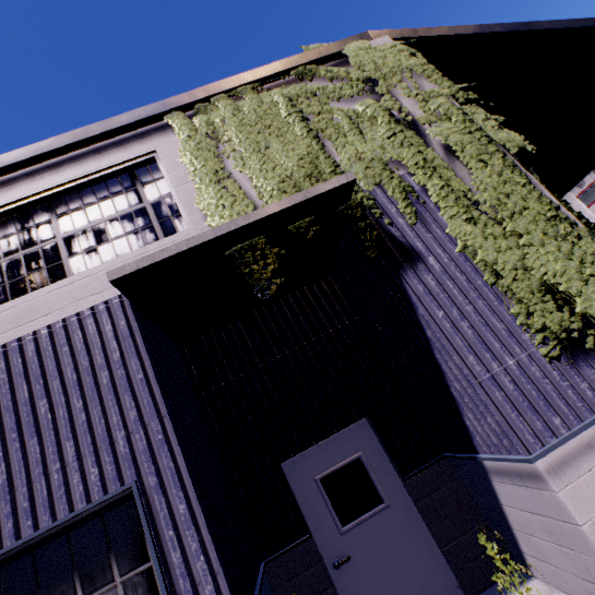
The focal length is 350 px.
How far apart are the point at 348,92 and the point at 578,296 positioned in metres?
4.12

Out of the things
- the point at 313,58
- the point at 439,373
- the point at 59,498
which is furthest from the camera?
the point at 313,58

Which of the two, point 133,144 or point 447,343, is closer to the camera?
point 447,343

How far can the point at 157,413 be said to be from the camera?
138 inches

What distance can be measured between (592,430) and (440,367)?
4.76 ft

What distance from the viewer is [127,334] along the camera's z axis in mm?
3830

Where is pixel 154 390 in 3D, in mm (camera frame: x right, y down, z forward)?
(-1506, 968, 3605)

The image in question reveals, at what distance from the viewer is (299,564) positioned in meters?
4.72

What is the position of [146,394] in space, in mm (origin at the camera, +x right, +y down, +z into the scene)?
(-1578, 1009, 3584)

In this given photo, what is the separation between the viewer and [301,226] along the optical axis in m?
4.34

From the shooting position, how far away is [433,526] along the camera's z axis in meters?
4.95

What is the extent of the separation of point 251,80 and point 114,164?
246 cm

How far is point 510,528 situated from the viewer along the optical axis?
4490 millimetres

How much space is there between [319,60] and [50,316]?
17.9 ft

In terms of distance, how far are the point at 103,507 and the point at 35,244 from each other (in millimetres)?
3340

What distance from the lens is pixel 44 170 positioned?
15.5 ft

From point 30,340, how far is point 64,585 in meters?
2.40

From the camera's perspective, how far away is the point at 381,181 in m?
4.75

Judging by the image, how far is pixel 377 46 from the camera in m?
5.56

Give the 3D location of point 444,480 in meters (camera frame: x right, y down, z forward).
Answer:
(2.11, 2.63, 5.18)

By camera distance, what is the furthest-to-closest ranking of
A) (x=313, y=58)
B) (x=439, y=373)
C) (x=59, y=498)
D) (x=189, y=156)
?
(x=313, y=58), (x=189, y=156), (x=439, y=373), (x=59, y=498)

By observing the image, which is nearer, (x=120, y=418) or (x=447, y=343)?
(x=120, y=418)

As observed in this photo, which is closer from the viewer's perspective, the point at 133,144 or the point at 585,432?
the point at 585,432
